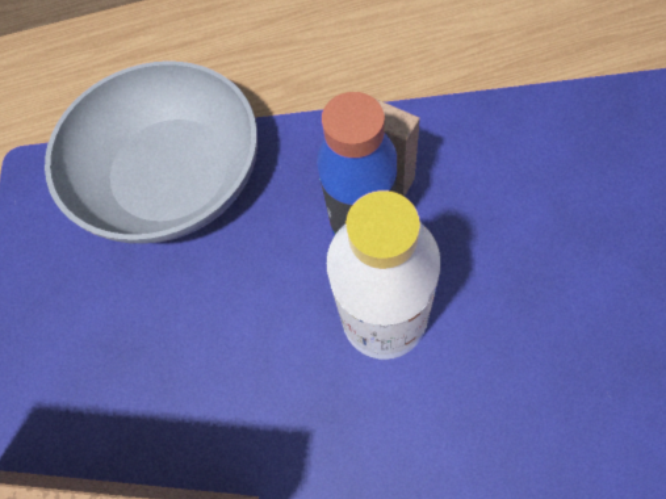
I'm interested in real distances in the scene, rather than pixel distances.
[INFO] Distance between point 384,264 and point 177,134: 251mm
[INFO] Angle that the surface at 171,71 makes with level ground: 78 deg
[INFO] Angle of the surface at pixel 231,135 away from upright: 54 deg
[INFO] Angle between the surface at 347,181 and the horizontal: 71 deg
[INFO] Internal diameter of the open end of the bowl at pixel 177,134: 130mm
